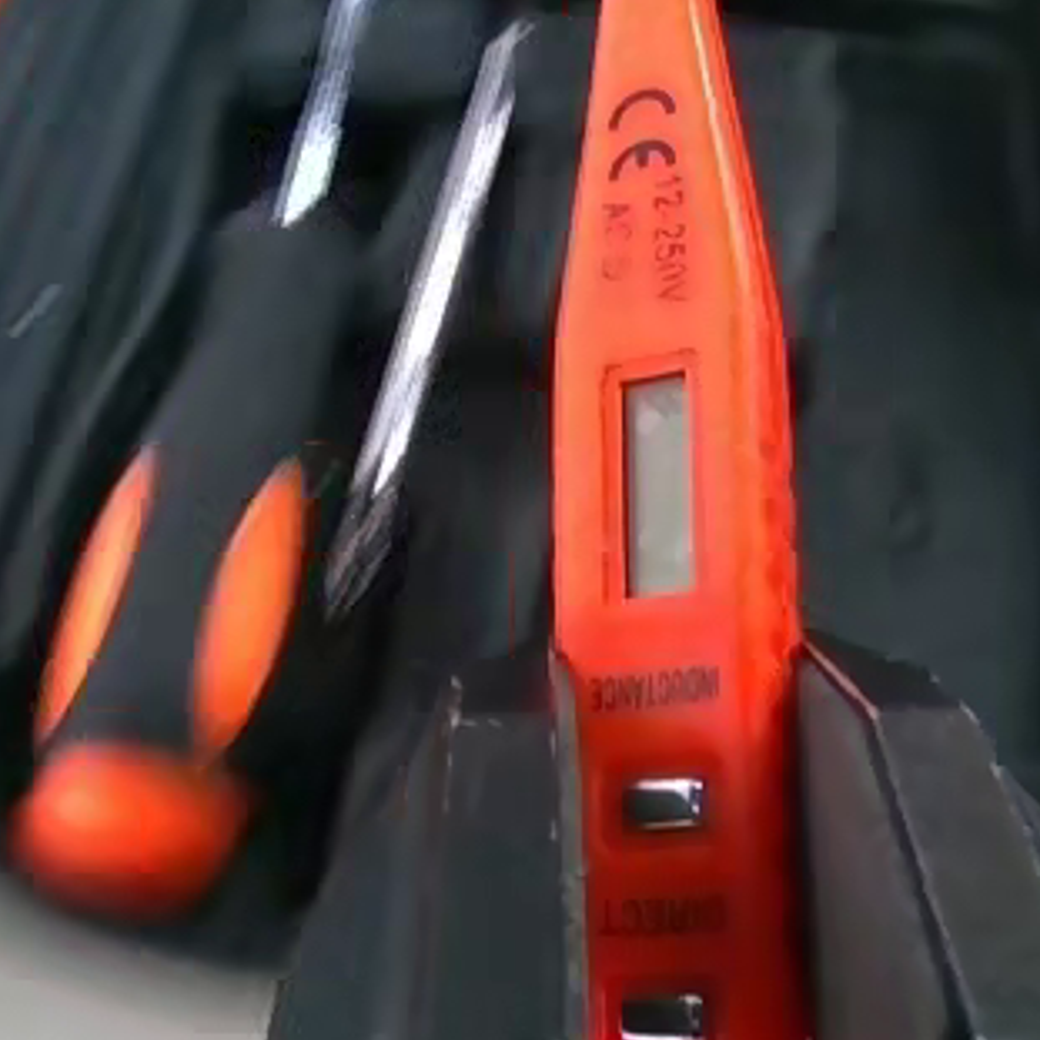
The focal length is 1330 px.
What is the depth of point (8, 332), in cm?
14.9
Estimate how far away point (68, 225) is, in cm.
15.6
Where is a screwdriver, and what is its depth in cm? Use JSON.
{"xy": [677, 540], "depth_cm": 9.2}
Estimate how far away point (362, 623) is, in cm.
14.1
